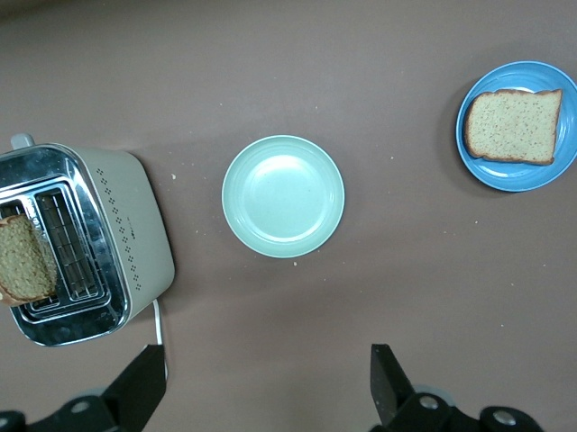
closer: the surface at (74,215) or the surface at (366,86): The surface at (74,215).
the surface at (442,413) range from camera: 9.9cm.
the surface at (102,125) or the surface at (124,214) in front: The surface at (124,214).
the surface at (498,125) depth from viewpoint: 53.8cm.
